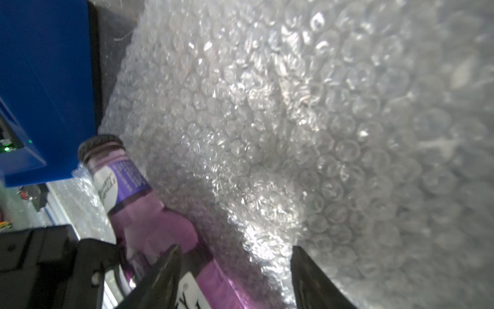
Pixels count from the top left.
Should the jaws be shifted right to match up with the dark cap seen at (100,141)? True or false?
False

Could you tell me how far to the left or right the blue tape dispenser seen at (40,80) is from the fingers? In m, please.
0.150 m left

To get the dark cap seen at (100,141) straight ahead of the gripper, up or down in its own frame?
Up

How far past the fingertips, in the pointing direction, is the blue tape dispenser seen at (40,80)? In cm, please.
About 7.5 cm

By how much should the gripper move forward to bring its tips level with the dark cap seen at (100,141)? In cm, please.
About 4.8 cm

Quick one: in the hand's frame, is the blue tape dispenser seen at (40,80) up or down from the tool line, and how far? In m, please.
0.076 m up

